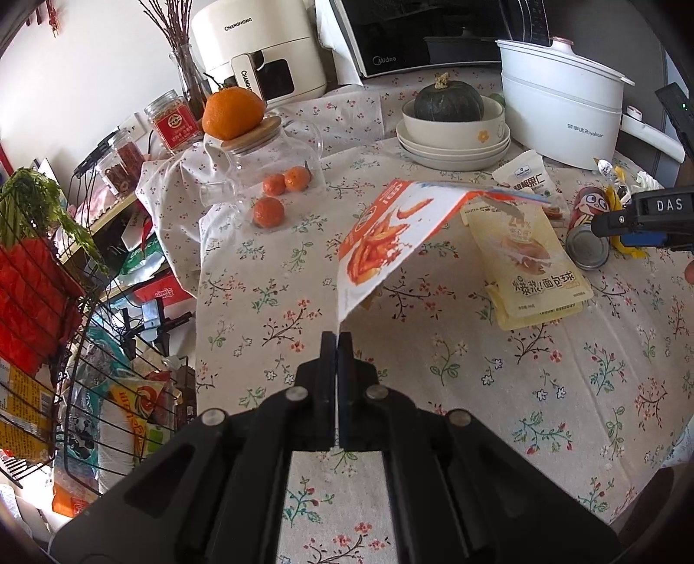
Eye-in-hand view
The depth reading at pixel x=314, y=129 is 43.1 cm.
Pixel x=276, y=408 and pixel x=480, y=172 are 35.5 cm apart.
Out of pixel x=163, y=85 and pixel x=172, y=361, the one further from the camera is pixel x=163, y=85.
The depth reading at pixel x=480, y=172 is 29.8 cm.
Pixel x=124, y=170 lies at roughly 44.7 cm from the camera.
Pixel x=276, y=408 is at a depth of 7.1 cm.
